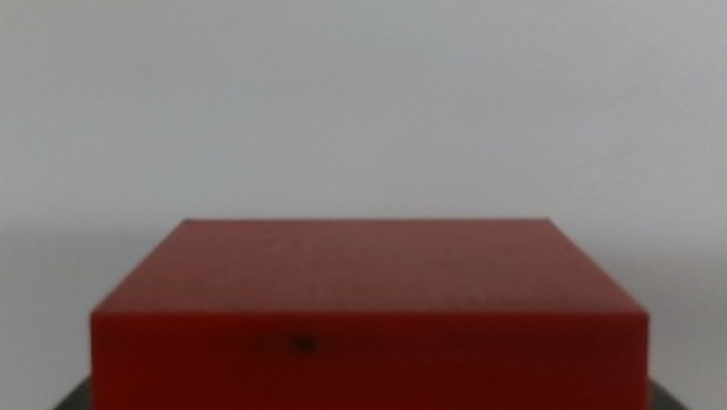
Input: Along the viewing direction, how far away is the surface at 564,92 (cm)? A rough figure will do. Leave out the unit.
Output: 17
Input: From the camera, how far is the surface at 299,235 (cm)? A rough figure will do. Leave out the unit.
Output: 13
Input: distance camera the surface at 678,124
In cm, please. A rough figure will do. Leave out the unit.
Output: 17
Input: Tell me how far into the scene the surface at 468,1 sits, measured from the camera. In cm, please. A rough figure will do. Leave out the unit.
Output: 17
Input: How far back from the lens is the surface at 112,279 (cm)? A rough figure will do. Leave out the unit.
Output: 17
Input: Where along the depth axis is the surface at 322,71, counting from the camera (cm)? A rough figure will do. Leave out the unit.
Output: 17
